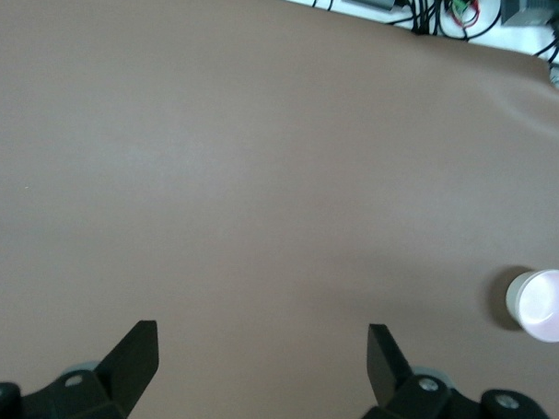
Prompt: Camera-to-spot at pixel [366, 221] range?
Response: around 24.9 inches

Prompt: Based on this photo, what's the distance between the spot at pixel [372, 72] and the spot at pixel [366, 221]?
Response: around 10.5 inches

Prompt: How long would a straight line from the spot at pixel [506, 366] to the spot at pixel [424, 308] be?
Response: around 7.3 inches

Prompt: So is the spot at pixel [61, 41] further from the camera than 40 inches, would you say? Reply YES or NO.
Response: NO

